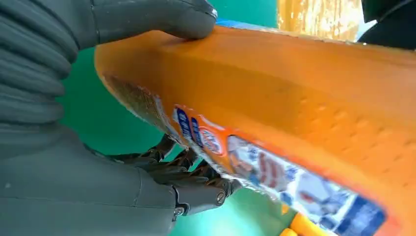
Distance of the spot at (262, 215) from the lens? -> 527 mm
